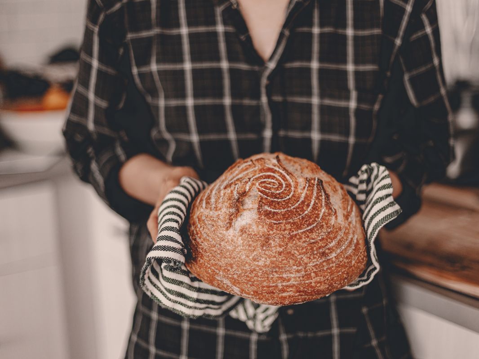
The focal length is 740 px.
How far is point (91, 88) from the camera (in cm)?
113.0
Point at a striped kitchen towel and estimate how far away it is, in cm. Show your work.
Position in the image: (222, 303)
Opposite edges: (140, 283), (399, 208)
Size in the image = √((399 − 140)² + (283 − 208)²) = 270 px
Real size ≈ 35.0 cm
Distance = focal length × real size ÷ size in the image = 740 × 35.0 ÷ 270 = 95.9 cm
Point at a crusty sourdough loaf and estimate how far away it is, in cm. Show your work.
Position in the image: (277, 232)
Opposite edges: (189, 224), (364, 240)
Size in the image = √((364 − 189)² + (240 − 224)²) = 176 px
Real size ≈ 21.7 cm
Distance = focal length × real size ÷ size in the image = 740 × 21.7 ÷ 176 = 91.2 cm
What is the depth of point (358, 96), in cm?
110.6
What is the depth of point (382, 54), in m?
1.111
